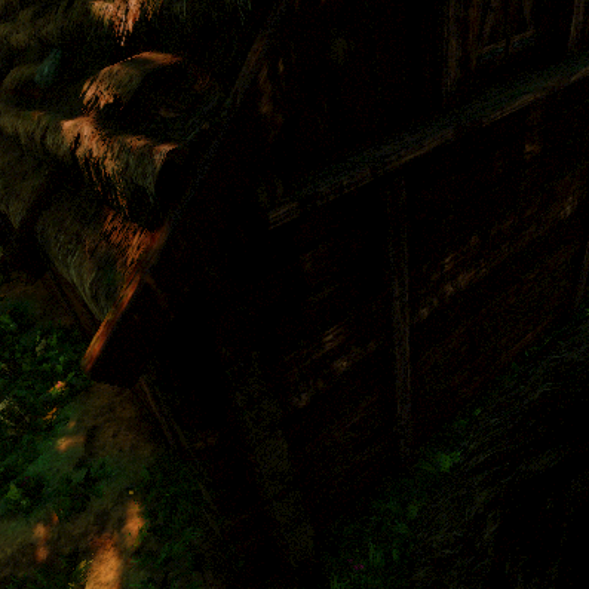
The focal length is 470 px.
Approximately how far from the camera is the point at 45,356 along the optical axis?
9.11 m

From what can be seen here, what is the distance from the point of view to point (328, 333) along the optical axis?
12.9 ft

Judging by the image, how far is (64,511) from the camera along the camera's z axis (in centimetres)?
568

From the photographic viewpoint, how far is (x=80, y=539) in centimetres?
543

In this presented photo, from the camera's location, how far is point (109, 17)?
4.03 metres

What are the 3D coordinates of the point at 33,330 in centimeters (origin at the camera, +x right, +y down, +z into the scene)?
(-569, 81, 1031)

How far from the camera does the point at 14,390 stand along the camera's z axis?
8.83 meters

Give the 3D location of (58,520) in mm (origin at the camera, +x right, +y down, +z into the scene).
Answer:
(-2933, 2817, 5715)

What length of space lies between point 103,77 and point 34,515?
210 inches

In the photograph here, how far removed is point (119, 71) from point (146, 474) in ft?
15.7

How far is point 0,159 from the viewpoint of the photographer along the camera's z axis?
18.9 feet

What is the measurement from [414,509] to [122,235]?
159 inches

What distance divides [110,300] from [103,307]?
0.19m

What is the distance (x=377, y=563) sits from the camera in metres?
4.25

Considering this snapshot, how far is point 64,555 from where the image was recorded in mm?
5174

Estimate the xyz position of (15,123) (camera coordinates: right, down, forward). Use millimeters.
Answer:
(-2899, -1750, 5081)
